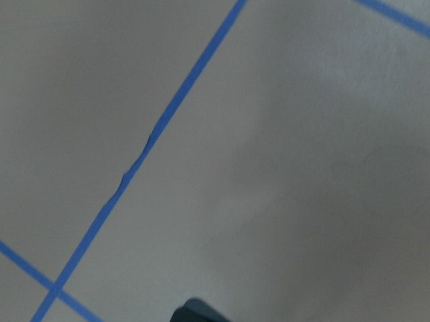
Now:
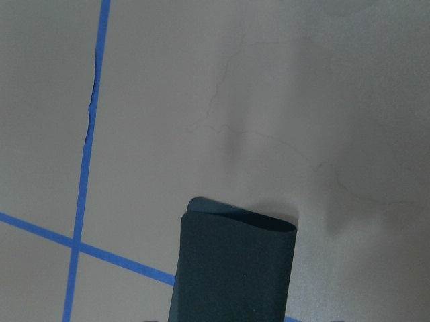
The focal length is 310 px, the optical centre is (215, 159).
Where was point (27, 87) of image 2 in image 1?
[66, 122]
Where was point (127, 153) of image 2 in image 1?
[144, 230]
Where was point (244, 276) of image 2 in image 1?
out of view
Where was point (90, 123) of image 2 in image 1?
[118, 187]
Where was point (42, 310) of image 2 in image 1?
out of view
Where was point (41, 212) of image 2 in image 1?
[30, 244]
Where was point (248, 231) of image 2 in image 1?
out of view
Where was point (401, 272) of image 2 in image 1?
out of view
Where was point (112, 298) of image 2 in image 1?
out of view
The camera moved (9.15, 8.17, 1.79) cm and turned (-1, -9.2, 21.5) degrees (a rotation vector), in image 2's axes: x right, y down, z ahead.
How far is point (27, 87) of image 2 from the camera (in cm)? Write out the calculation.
Match in image 1: (66, 122)
Lens distortion: small
Corrected for the turn = (66, 122) rotated by (1, 9.2, -21.5) degrees = (118, 164)
Shift in x = 118 - 27 = 91 px
Pixels from centre = 118 - 215 = -97 px
Depth = (focal length · move right - pixels from centre · move ahead) / shift = (310 · 9.15 - (-97) · 1.79) / 91 = (2836.5 - (-173.63)) / 91 = 3010.13 / 91 = 33.1 cm
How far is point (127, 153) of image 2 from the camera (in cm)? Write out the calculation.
Match in image 1: (144, 230)
Lens distortion: small
Corrected for the turn = (144, 230) rotated by (1, 9.2, -21.5) degrees = (223, 235)
Shift in x = 223 - 127 = 96 px
Pixels from centre = 223 - 215 = 8 px
Depth = (focal length · move right - pixels from centre · move ahead) / shift = (310 · 9.15 - 8 · 1.79) / 96 = (2836.5 - 14.32) / 96 = 2822.18 / 96 = 29.4 cm
